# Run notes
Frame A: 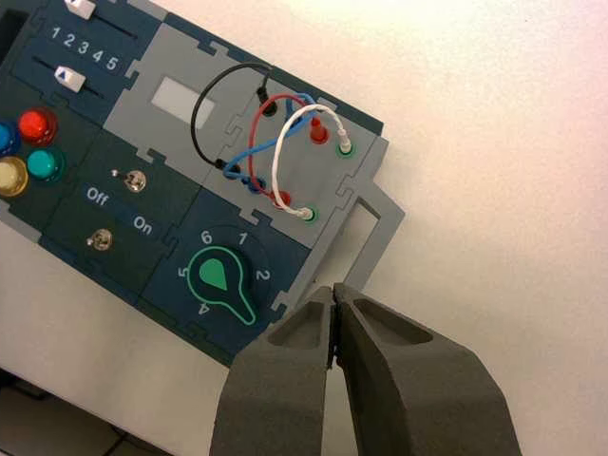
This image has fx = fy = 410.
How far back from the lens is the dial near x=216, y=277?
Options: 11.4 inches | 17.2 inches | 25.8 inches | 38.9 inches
11.4 inches

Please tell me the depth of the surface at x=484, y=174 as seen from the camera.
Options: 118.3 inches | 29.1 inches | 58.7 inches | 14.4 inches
14.4 inches

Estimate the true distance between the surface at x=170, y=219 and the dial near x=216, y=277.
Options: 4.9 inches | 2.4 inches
2.4 inches

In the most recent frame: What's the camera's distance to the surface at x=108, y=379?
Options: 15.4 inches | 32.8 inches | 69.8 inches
15.4 inches

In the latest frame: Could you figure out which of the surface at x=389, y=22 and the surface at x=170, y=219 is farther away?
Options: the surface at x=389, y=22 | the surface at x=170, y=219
the surface at x=389, y=22

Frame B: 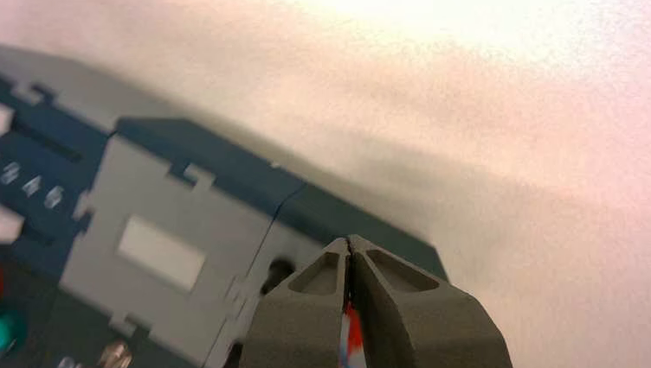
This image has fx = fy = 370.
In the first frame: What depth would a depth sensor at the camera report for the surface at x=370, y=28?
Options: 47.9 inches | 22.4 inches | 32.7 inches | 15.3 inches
15.3 inches

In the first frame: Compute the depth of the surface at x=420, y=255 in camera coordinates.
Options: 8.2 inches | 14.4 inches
14.4 inches

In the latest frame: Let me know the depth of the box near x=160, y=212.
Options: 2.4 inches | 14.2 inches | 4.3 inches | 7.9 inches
7.9 inches

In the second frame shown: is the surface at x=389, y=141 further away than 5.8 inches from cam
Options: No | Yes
Yes

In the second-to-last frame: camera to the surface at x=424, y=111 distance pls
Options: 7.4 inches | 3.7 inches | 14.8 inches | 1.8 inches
14.8 inches

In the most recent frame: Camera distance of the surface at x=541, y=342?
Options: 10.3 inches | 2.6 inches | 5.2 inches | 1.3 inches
10.3 inches

